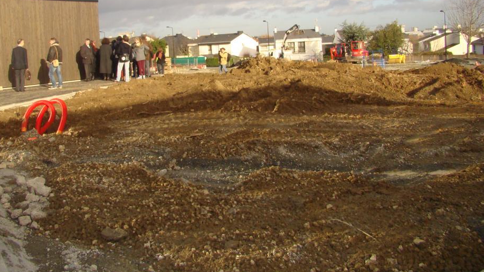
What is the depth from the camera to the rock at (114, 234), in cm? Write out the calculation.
Edges: (100, 233), (127, 235)
Real size parallel to the image plane ≈ 25.2 cm
Apparent size = sqrt((127 - 100)^2 + (235 - 233)^2) = 27 px
Focal length ≈ 440 px
Distance = focal length * real size / apparent size = 440 * 25.2 / 27 = 410.7 cm
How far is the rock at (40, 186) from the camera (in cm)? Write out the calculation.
Edges: (30, 178), (49, 195)
Real size parallel to the image plane ≈ 30.3 cm
Apparent size = sqrt((49 - 30)^2 + (195 - 178)^2) = 25 px
Distance = focal length * real size / apparent size = 440 * 30.3 / 25 = 533.3 cm
